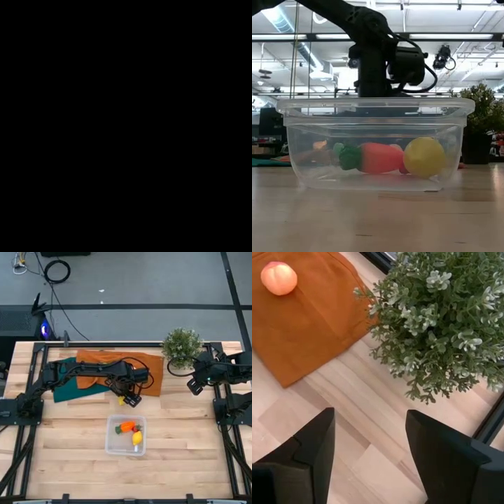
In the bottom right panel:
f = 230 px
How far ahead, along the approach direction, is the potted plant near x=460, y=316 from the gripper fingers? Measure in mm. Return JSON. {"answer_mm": 119}
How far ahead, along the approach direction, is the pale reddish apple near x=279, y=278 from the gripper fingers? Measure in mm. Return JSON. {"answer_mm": 291}
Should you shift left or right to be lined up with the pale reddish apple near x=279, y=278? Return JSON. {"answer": "left"}
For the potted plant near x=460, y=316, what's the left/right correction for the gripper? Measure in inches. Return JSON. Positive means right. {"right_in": 3.7}
